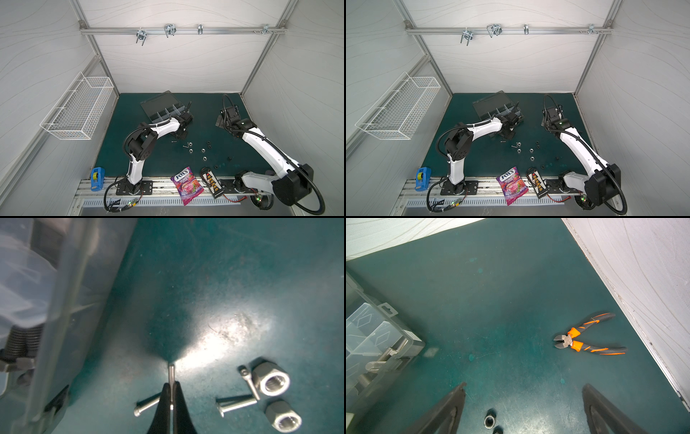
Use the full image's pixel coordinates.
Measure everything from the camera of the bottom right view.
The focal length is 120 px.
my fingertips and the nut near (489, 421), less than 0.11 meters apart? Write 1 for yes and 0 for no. 0
